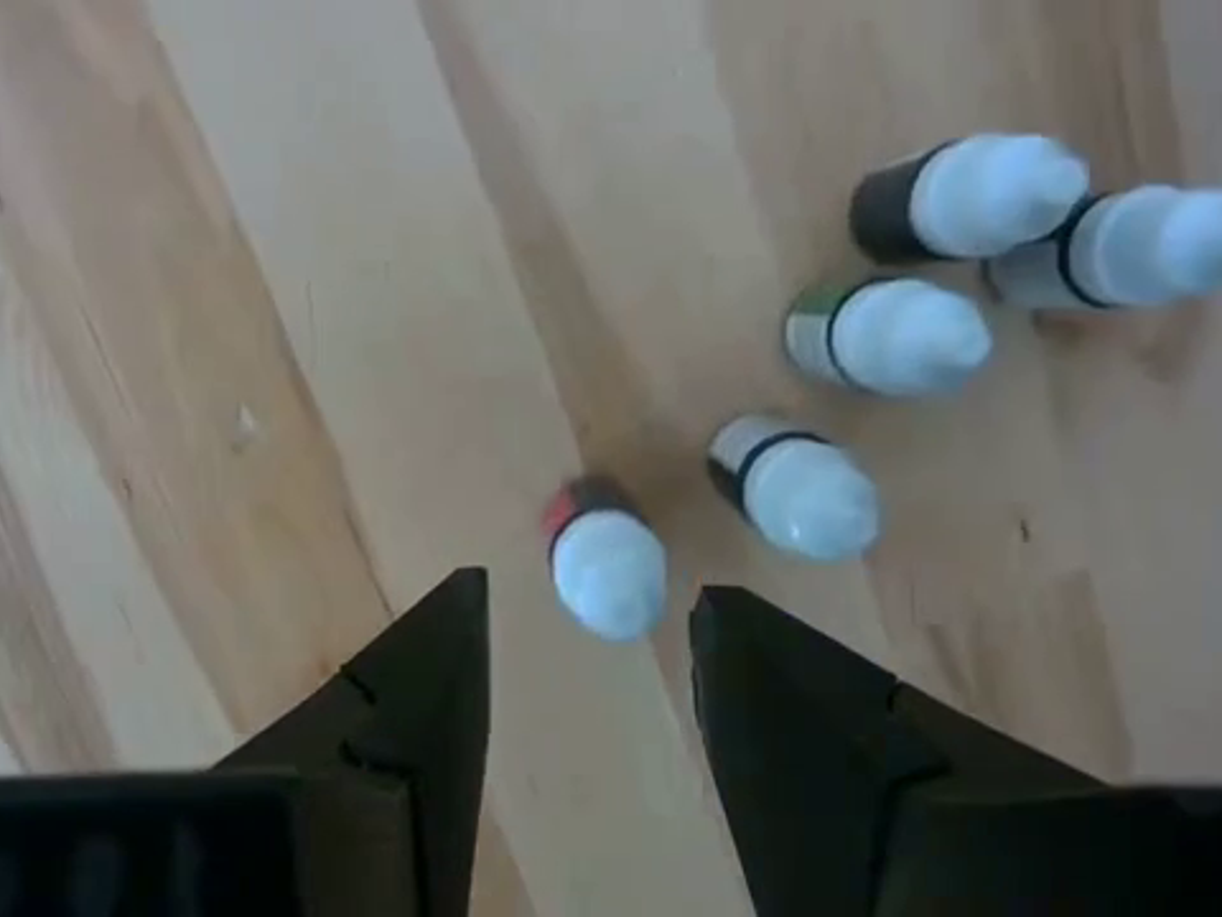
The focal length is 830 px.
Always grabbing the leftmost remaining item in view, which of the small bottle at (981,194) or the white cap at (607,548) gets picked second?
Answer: the small bottle
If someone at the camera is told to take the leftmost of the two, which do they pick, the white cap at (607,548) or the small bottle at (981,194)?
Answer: the white cap
